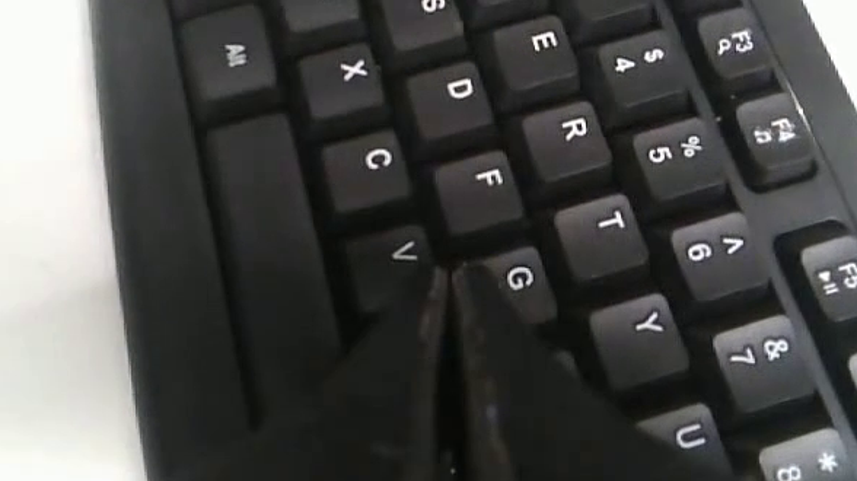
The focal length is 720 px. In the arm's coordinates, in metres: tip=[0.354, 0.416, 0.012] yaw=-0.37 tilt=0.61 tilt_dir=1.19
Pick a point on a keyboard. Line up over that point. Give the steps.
Keyboard: pixel (397, 59)
Going straight down, the gripper lands at: (448, 355)
Error right in the image ≈ -0.010 m
Error up in the image ≈ 0.055 m
Image right, in the arm's axes = (cos(yaw), sin(yaw)) = (cos(-0.37), sin(-0.37)) = (0.932, -0.362)
Image up, in the arm's axes = (-sin(yaw), cos(yaw)) = (0.362, 0.932)
Move = error right * image right + error up * image up = -0.010 * (0.932, -0.362) + 0.055 * (0.362, 0.932) = (0.011, 0.055) m
New position = tip + move = (0.354, 0.416) + (0.011, 0.055) = (0.365, 0.471) m
Distance to move = sqrt(0.011^2 + 0.055^2) = 0.056 m
Lined up before moving (within 0.02 m)? 0.056 >= 0.02, so no
